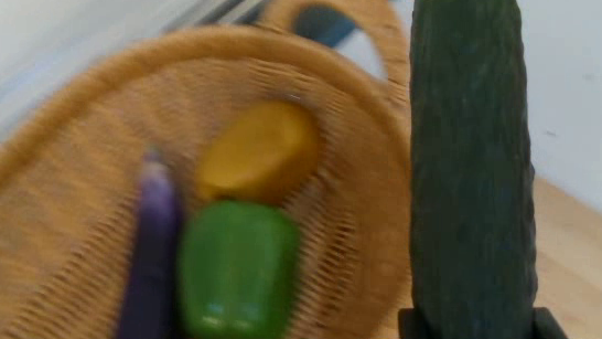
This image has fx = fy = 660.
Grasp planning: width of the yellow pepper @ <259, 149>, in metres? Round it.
0.07 metres.
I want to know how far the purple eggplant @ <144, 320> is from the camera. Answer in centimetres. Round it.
38 centimetres.
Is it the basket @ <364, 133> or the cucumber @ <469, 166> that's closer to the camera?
The cucumber.
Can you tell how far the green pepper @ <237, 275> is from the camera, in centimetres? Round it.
36 centimetres.
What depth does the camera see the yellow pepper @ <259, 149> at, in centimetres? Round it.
40 centimetres.
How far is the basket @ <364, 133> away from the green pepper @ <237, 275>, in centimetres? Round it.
12 centimetres.
